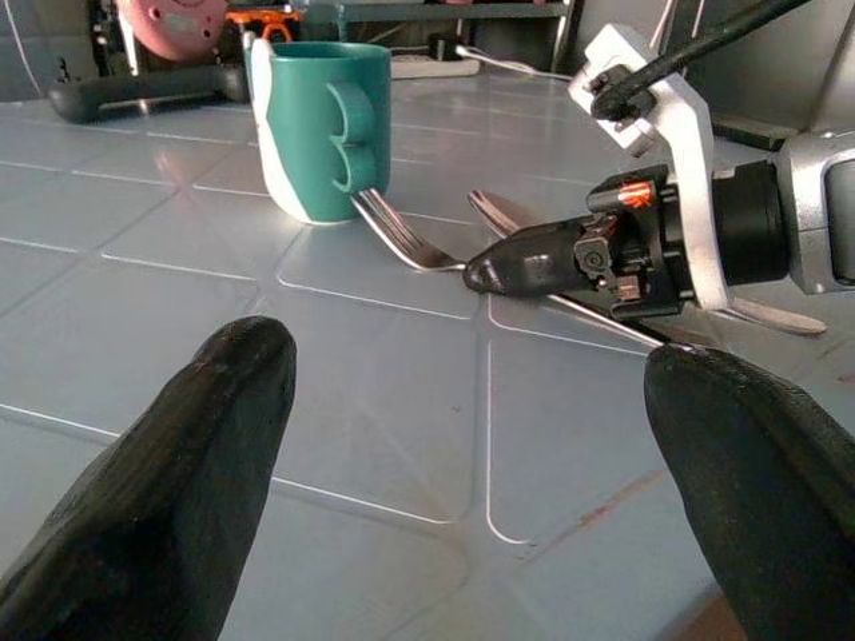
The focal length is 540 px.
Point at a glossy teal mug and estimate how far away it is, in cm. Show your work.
Pixel: (321, 128)
Opposite edges: (257, 132), (390, 132)
Size in pixels = 390 - 257 = 133 px
True size ~ 7.7 cm
Depth = focal length * true size / size in pixels = 540 * 7.7 / 133 = 31.3 cm
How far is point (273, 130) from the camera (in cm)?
30.1
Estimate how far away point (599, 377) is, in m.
0.215
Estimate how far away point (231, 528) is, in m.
0.072
